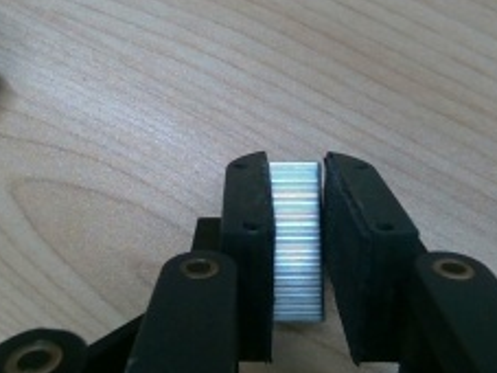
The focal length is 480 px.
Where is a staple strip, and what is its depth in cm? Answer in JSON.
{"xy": [296, 238], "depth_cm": 9.3}
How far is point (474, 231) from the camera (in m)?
0.12
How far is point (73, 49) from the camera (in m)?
0.13
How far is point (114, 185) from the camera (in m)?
0.12
